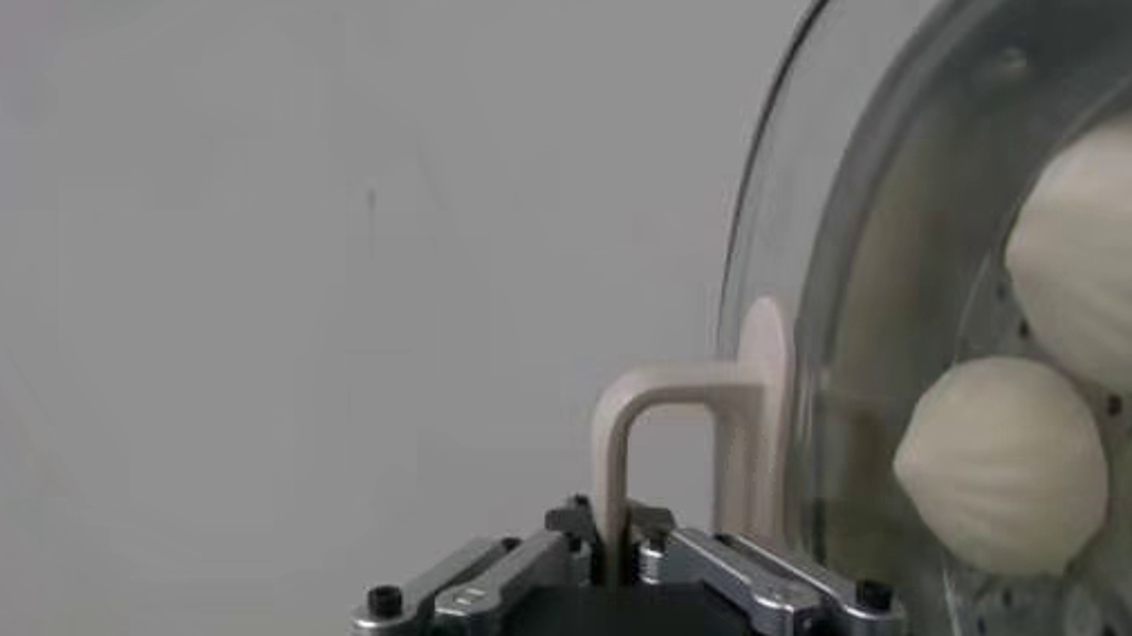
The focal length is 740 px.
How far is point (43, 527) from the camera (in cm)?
49.3
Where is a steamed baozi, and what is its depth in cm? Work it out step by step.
Pixel: (1000, 469)
Endpoints: (938, 536), (1078, 397)
Span in the image = √((1078 - 938)² + (536 - 397)²) = 197 px
Physical span ≈ 6.7 cm
Distance from the camera = focal length × physical span / span in the image = 740 × 6.7 / 197 = 25.2 cm
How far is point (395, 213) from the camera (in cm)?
49.1
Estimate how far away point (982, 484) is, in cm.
25.0
